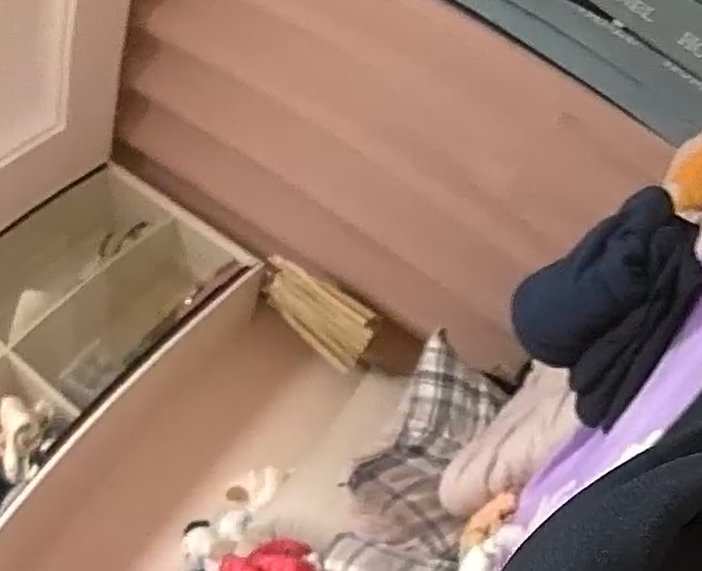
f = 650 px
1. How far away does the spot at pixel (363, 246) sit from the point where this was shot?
About 207.4 cm.
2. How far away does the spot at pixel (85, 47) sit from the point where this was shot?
About 194.4 cm.
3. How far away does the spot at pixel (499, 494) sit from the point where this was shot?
About 119.0 cm.
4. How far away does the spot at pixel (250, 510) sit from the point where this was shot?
About 177.8 cm.
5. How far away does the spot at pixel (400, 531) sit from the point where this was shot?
About 134.9 cm.
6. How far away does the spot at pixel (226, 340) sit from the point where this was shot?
About 225.0 cm.
